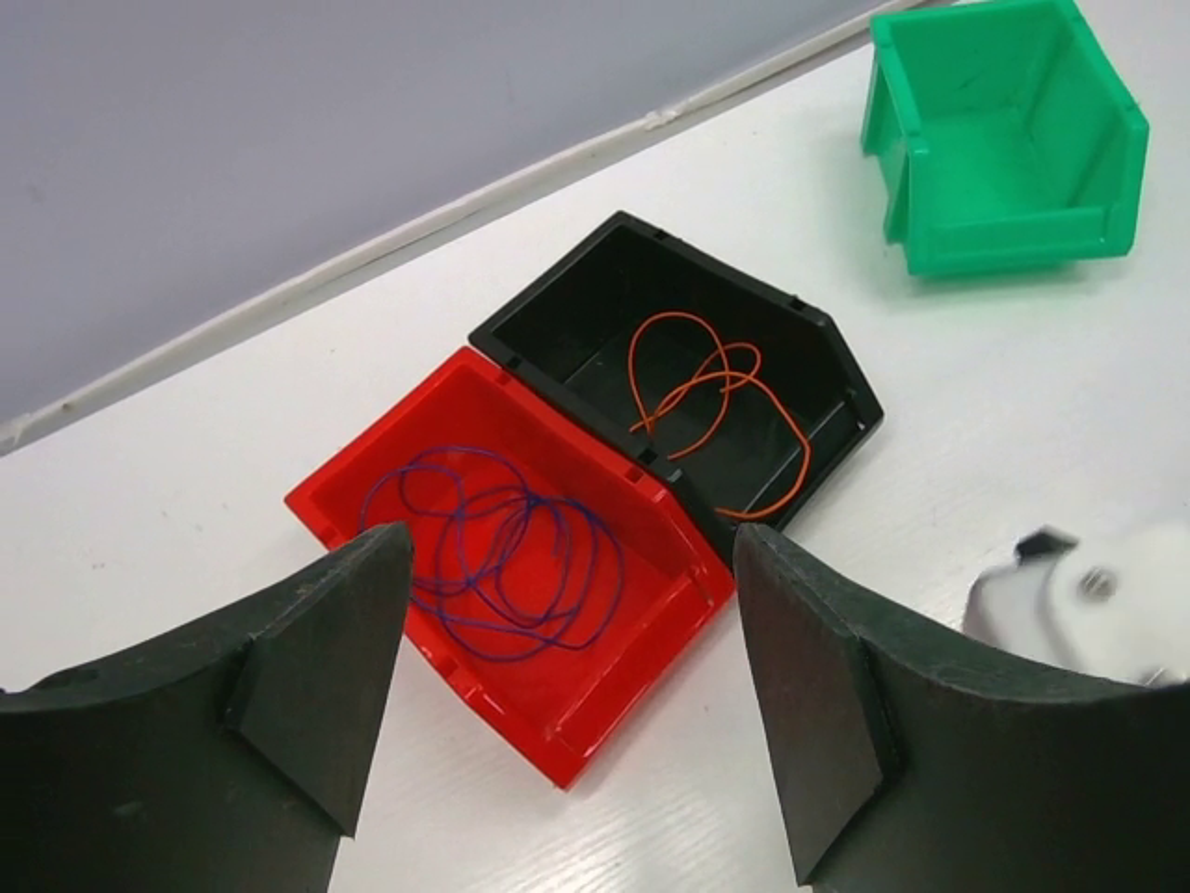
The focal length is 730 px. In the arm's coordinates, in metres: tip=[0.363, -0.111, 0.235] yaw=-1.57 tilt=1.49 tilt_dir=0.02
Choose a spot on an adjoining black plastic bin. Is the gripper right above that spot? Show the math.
Adjoining black plastic bin: pixel (560, 335)
Where the gripper would land: (676, 765)
Offset right in the image ≈ -0.047 m
Offset up in the image ≈ 0.222 m
Image right, in the arm's axes = (cos(yaw), sin(yaw)) = (cos(-1.57), sin(-1.57)) = (0.001, -1.000)
Image up, in the arm's axes = (-sin(yaw), cos(yaw)) = (1.000, 0.001)
Move = offset right × image right + offset up × image up = -0.047 × (0.001, -1.000) + 0.222 × (1.000, 0.001) = (0.222, 0.047) m
Goal = tip + move = (0.363, -0.111) + (0.222, 0.047) = (0.585, -0.064) m
Distance to move = √(0.222² + 0.047²) = 0.227 m
Lined up (within 0.02 m)? 0.227 ≥ 0.02, so no
